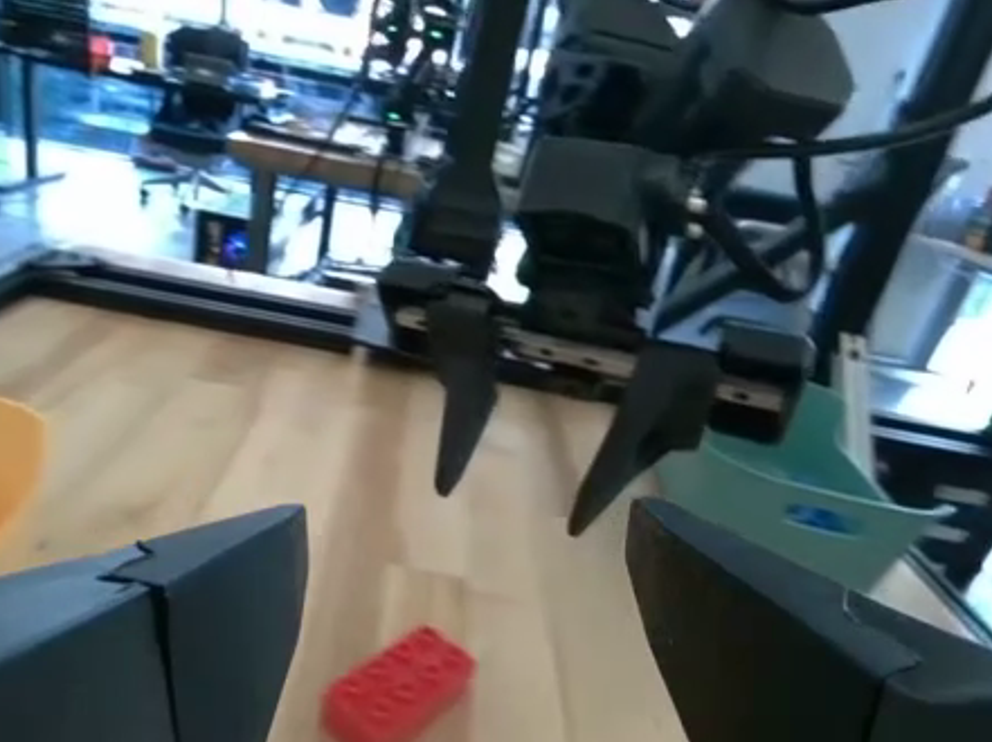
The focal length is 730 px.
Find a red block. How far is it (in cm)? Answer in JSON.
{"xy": [406, 684], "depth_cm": 30.5}
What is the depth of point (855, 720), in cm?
6.0
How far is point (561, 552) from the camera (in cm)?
44.8
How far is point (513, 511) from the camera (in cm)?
48.2
